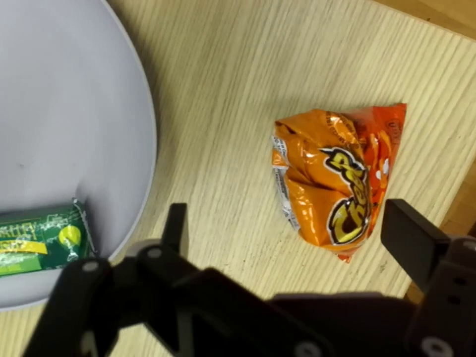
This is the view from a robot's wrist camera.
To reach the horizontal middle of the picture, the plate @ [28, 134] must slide right.
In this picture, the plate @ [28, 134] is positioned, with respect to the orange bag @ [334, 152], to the left.
